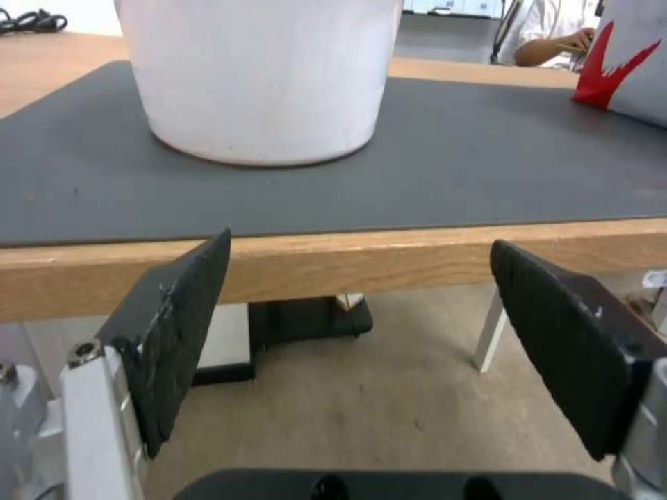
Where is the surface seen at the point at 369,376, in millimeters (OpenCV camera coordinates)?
(138, 328, 1188)

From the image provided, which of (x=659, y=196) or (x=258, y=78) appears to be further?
(x=659, y=196)

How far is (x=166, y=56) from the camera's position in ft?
0.696

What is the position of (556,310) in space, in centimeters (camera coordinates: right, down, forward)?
(6.3, 1.2, 9.4)

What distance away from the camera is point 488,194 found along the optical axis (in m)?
0.240

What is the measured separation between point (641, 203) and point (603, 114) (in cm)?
29.8

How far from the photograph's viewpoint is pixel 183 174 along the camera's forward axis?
0.227m

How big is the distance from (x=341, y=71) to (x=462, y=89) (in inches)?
14.14

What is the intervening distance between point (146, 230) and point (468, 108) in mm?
387

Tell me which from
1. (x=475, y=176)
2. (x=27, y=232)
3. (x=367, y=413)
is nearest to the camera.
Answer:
(x=27, y=232)

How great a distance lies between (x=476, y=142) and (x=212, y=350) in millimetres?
1004

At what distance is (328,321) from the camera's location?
1295mm

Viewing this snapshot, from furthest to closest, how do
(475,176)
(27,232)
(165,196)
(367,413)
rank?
(367,413), (475,176), (165,196), (27,232)

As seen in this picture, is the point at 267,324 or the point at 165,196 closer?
the point at 165,196

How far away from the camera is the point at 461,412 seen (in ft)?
3.673

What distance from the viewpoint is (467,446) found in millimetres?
1042

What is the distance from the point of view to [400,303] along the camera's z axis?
1.484 meters

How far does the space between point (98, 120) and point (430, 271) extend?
0.285 meters

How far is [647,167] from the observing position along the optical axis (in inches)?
12.44

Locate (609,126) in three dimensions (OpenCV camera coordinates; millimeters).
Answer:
(359, -121, 429)

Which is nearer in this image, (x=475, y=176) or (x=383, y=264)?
(x=383, y=264)

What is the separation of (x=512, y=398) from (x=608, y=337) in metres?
1.296

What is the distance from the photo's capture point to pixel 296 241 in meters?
0.187
